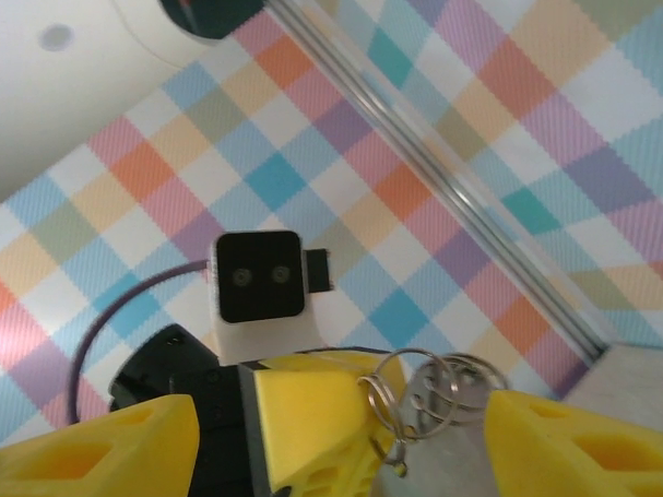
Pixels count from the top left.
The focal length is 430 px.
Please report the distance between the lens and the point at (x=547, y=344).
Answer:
83.1 centimetres.
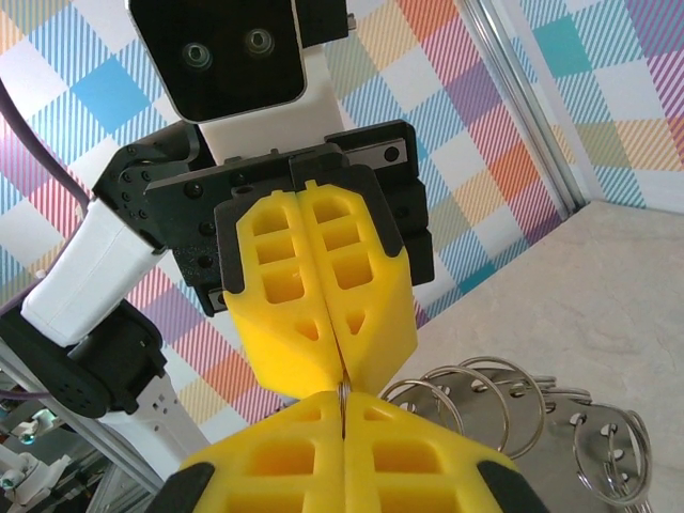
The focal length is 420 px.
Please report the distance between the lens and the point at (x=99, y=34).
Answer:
64.7 centimetres.
